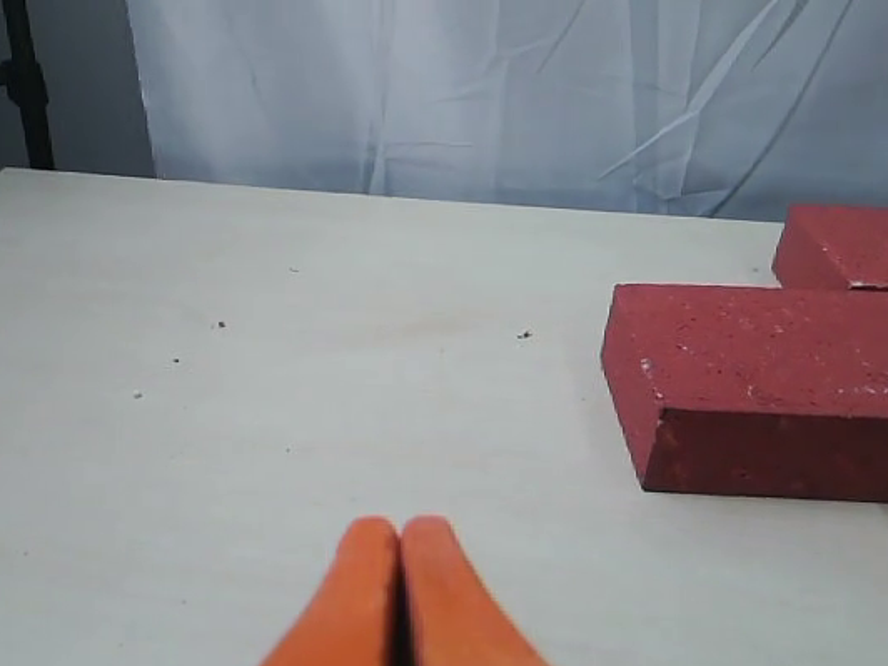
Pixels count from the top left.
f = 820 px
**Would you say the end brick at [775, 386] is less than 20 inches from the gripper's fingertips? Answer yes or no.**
yes

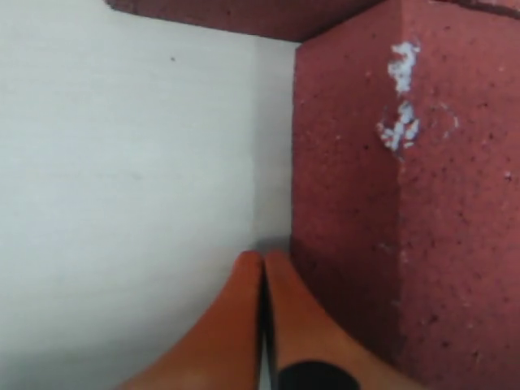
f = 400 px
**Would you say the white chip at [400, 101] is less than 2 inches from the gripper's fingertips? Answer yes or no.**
no

